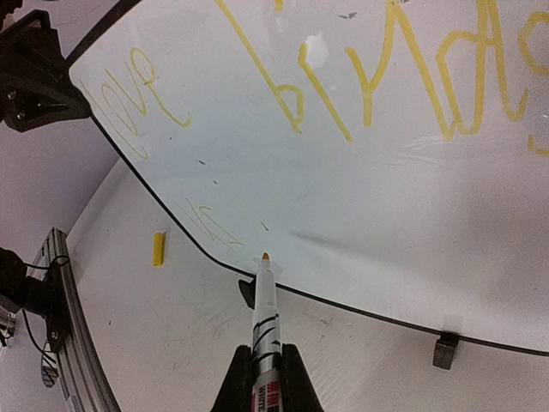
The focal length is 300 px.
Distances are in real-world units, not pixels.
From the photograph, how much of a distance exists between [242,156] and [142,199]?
365 mm

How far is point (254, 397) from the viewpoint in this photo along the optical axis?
72 millimetres

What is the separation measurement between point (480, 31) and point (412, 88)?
24mm

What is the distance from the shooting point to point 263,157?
117 mm

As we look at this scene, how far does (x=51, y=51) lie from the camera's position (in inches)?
5.65

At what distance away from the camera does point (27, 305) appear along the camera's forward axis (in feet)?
1.20

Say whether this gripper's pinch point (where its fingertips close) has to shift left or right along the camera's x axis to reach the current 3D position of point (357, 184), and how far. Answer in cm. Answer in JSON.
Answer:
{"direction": "right", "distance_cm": 2.9}

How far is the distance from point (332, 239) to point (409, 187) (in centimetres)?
5.6

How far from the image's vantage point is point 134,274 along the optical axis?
364 mm

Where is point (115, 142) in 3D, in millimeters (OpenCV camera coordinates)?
(-104, -43, 180)

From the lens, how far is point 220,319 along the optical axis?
0.862ft

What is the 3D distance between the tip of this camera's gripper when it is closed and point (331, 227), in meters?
0.06

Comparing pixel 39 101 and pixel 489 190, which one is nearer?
pixel 489 190

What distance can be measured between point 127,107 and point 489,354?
0.27m

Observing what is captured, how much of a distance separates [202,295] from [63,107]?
215mm

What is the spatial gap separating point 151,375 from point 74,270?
12.48 inches

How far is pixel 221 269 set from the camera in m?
0.29

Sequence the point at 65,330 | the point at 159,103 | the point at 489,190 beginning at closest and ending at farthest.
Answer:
the point at 489,190, the point at 159,103, the point at 65,330

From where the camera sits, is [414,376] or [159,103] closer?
[159,103]

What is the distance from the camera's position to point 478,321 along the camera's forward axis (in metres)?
0.13

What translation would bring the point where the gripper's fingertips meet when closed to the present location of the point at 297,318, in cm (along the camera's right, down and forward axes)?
(2.2, 3.9, 13.4)

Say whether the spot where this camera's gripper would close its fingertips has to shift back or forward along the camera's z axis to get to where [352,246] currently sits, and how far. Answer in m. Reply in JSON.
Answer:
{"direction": "forward", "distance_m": 0.040}

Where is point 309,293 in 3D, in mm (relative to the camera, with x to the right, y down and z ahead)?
(31, 64, 212)

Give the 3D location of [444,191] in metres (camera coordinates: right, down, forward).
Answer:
(0.056, -0.005, 0.082)

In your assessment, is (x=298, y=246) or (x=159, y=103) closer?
(x=159, y=103)

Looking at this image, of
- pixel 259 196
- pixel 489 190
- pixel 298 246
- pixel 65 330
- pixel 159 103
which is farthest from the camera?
pixel 65 330

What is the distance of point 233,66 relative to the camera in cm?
8.7
